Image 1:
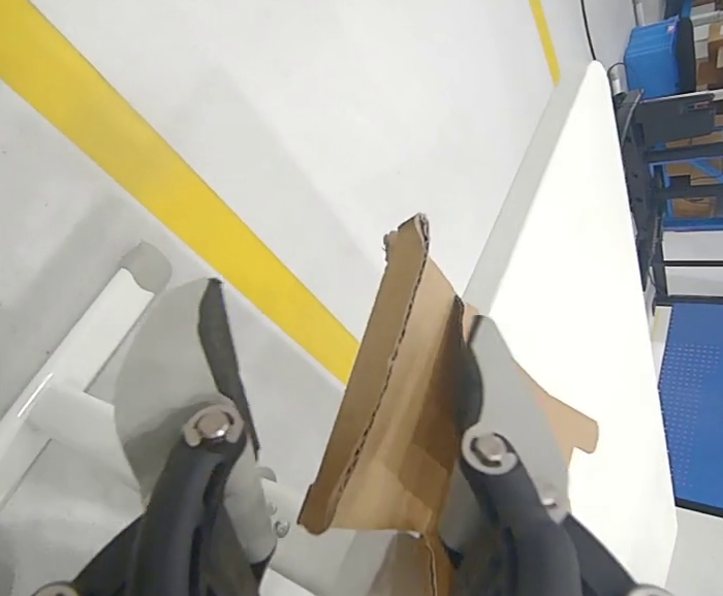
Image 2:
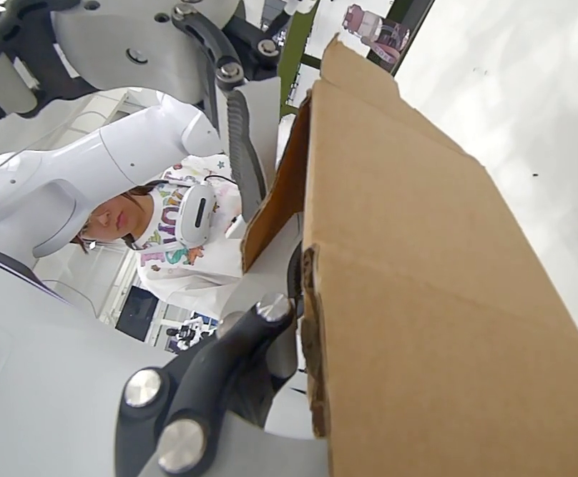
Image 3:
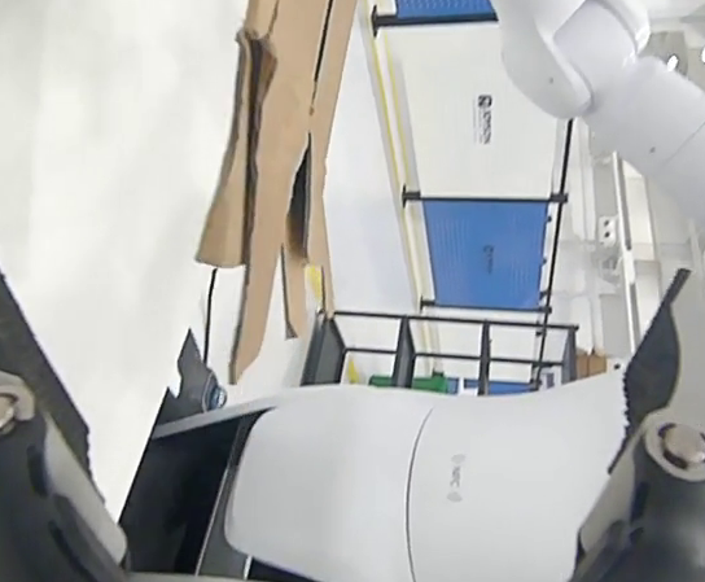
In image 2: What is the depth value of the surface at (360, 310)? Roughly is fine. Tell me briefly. I'd say 6cm.
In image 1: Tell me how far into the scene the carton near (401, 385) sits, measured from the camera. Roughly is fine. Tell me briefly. I'd estimate 12cm.
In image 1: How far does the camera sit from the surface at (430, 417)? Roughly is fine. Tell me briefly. 13cm.
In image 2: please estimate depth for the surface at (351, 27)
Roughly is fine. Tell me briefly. Estimated at 91cm.
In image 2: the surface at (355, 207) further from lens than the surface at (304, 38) Nope.
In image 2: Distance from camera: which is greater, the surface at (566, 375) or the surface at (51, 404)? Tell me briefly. Looks like the surface at (51, 404).
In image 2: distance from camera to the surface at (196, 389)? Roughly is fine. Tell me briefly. 7cm, roughly.
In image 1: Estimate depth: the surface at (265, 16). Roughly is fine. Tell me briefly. It's about 87cm away.
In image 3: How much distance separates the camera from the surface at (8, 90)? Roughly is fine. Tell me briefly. Somewhere near 27cm.
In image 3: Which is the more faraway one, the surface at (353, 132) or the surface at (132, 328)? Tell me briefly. That's the surface at (353, 132).
